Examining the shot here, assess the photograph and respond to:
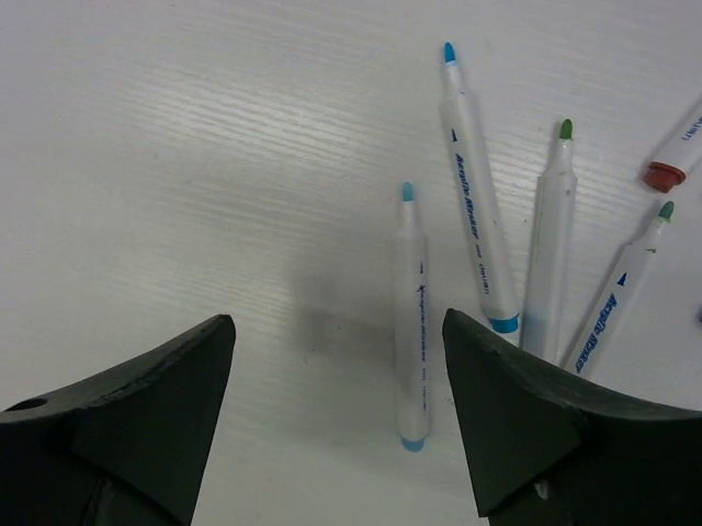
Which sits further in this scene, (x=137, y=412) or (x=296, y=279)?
(x=296, y=279)

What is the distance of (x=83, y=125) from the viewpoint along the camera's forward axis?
18.3 cm

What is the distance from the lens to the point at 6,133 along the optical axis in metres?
0.188

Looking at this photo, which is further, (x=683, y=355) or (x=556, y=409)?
(x=683, y=355)

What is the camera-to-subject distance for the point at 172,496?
0.320 ft

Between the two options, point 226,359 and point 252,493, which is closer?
point 226,359

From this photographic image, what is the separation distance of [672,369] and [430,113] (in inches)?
5.54

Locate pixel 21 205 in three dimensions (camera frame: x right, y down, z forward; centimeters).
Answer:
(-15.0, -2.7, 19.3)

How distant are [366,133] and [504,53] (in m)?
0.058

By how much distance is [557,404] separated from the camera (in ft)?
0.231

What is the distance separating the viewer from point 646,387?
17.4 cm

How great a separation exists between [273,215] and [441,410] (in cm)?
11.0

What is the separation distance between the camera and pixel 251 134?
0.176m

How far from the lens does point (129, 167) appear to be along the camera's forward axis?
0.604 ft

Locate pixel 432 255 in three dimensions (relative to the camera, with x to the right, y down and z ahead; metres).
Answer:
(0.032, -0.004, 0.176)

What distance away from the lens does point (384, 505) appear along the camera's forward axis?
7.78 inches

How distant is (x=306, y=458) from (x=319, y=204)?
11.6 cm

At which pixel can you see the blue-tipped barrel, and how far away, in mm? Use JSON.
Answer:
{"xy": [412, 318], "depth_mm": 180}
